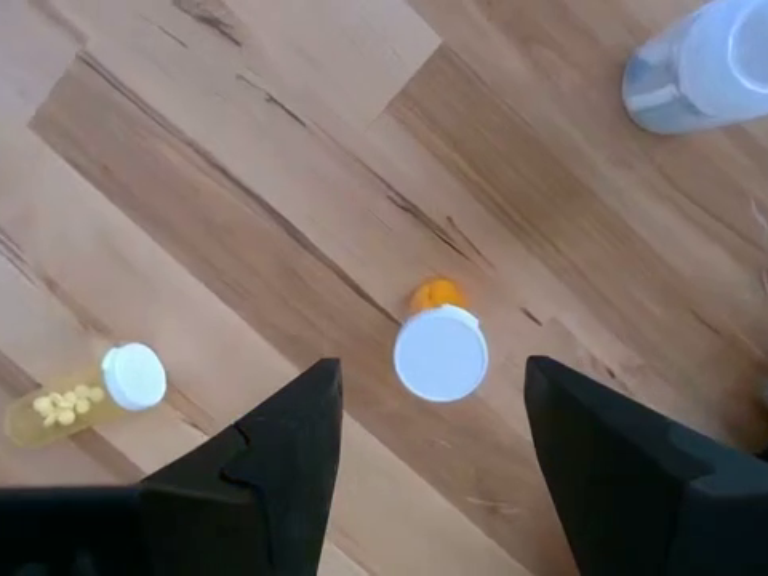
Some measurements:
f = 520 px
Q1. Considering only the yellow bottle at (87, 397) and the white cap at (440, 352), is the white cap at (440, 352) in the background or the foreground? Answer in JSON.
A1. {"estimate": "the foreground"}

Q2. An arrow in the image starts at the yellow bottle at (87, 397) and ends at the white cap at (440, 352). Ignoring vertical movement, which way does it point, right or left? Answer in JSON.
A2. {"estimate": "right"}

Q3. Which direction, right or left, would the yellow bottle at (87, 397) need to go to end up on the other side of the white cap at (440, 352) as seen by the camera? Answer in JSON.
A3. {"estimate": "right"}

